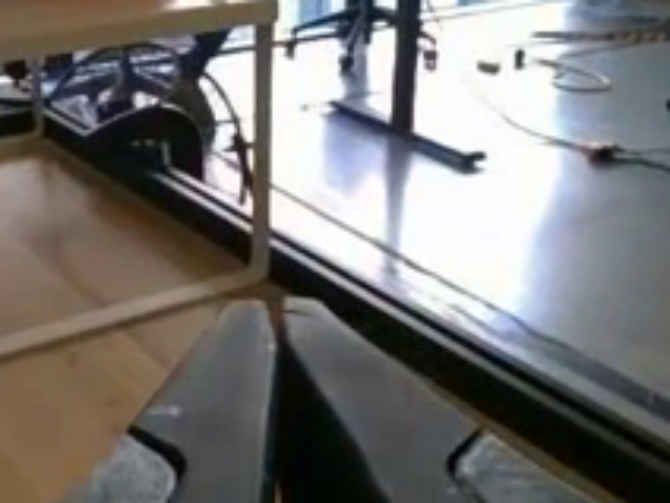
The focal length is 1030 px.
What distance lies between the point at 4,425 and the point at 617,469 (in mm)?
242

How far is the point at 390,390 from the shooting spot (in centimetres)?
8.5

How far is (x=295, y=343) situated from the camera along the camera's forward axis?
0.095 metres

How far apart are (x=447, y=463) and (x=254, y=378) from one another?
0.063 feet

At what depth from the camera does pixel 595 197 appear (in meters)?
2.839

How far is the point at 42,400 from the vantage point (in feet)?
1.453

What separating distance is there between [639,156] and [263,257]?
2.738 m

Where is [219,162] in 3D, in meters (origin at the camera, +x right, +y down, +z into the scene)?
(-0.085, -0.064, 0.737)

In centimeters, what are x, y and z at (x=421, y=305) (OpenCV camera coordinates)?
(3.9, 2.5, 50.8)

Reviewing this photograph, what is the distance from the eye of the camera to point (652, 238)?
102.68 inches

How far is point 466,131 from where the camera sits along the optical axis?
130.16 inches

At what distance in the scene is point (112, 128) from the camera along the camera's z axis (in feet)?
2.326

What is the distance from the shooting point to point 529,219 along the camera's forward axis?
2677mm

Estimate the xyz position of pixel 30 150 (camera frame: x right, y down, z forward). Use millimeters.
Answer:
(-228, -75, 742)

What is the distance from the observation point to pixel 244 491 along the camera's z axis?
0.067 m
